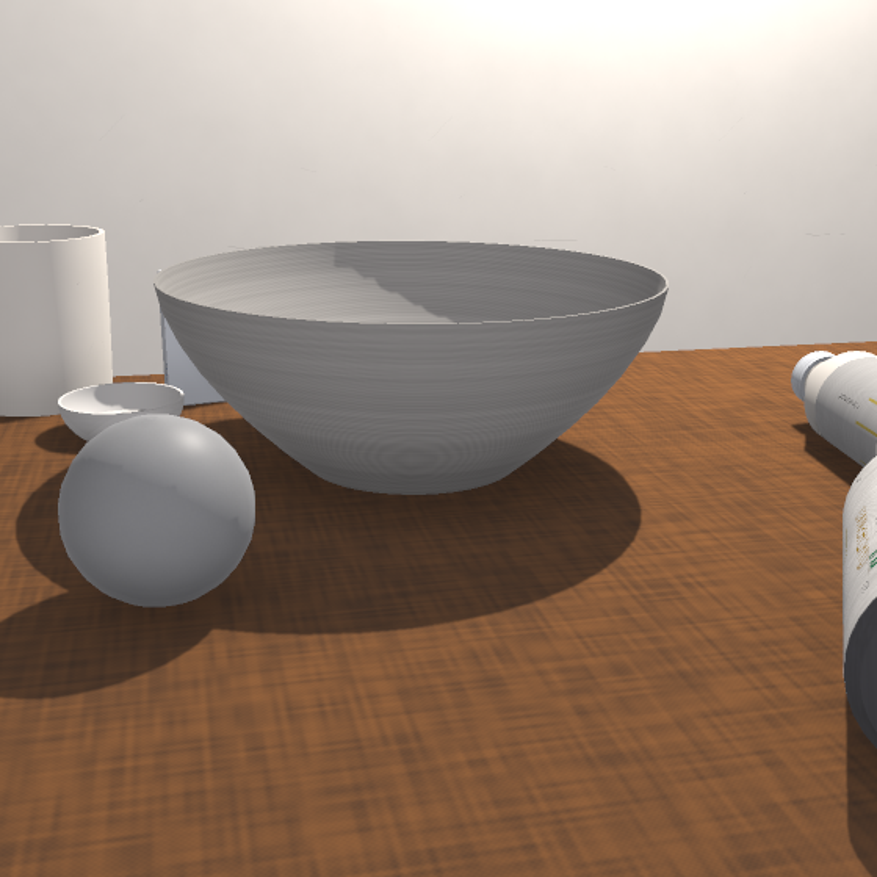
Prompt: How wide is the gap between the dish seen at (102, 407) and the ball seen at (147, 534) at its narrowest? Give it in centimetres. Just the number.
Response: 14.8

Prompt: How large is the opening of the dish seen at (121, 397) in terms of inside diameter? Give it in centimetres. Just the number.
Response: 6.1

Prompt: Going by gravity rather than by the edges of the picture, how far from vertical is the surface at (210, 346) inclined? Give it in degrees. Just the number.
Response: 24

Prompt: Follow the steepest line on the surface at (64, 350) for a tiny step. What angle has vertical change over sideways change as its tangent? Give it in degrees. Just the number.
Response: 88

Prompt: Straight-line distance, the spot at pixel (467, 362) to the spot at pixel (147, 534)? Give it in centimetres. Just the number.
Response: 13.7

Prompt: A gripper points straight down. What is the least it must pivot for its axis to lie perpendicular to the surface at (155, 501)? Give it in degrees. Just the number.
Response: 63

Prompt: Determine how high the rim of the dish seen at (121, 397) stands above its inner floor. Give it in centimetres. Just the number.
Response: 1.4

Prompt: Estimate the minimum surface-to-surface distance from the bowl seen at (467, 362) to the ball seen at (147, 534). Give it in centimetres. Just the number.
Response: 4.5

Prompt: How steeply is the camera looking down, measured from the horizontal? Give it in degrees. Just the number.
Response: 17

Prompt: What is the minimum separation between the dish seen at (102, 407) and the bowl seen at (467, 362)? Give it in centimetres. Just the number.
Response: 4.1

